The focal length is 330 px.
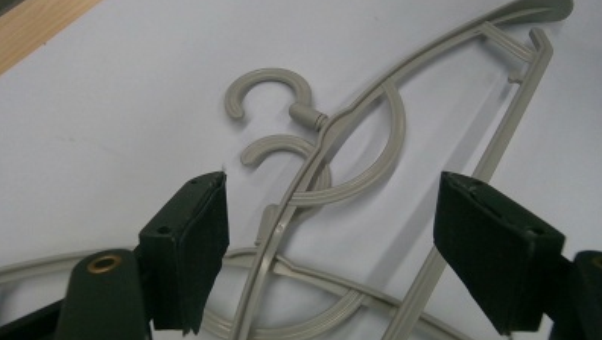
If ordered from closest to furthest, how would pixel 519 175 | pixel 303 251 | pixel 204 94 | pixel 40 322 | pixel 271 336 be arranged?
pixel 40 322
pixel 271 336
pixel 303 251
pixel 519 175
pixel 204 94

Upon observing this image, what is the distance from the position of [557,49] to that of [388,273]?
0.235 meters

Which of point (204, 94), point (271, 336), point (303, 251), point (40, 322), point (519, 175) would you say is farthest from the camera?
point (204, 94)

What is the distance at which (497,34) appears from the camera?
0.261 meters

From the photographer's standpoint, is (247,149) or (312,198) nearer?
(312,198)

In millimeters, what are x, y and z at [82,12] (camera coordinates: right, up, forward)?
(-209, 151, 313)

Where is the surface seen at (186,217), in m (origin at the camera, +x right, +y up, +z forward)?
(-0.026, -0.011, 0.074)

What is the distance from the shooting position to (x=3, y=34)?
305 millimetres

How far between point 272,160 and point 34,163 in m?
0.171

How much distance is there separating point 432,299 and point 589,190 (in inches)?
5.22

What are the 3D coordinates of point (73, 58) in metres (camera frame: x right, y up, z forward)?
(-0.190, 0.093, 0.272)

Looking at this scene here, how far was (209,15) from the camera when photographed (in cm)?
29.1

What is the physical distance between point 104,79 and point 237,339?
0.731 ft

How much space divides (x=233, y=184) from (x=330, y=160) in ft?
0.227

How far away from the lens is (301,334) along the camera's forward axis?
0.181 metres

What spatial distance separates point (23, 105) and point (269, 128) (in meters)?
0.194

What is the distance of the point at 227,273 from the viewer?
0.199 metres

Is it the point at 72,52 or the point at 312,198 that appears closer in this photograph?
the point at 312,198

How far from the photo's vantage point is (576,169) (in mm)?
226

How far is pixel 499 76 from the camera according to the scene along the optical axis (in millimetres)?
260

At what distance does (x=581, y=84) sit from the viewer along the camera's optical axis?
25.5 cm

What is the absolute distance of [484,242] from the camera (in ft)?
0.260

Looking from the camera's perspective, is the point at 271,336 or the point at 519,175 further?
the point at 519,175
